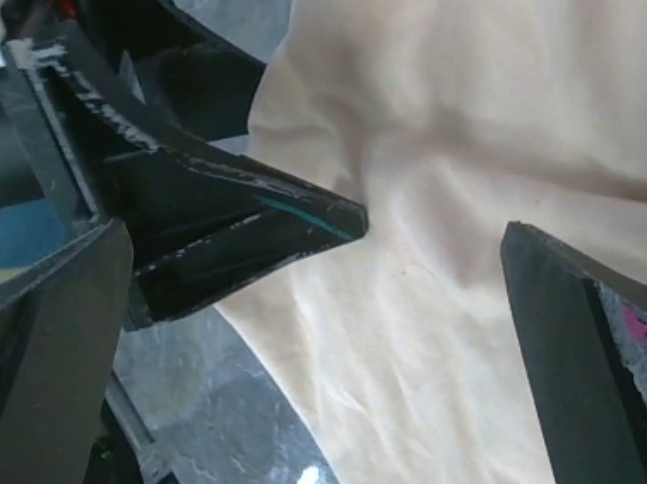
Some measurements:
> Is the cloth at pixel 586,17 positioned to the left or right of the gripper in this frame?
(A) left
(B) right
(B) right
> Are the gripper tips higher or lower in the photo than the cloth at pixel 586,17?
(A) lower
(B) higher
(A) lower
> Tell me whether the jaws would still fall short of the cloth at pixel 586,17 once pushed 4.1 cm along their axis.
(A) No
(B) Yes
(B) Yes
